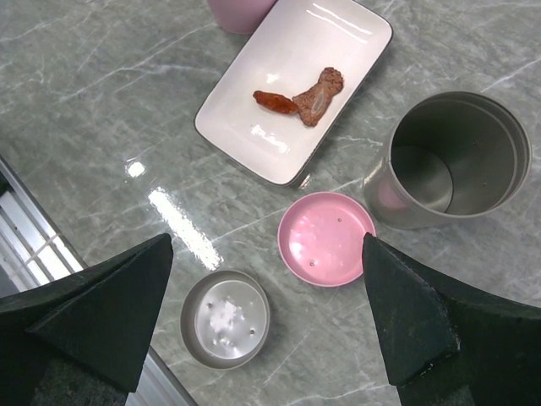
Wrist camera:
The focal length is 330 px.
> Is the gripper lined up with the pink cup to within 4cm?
no
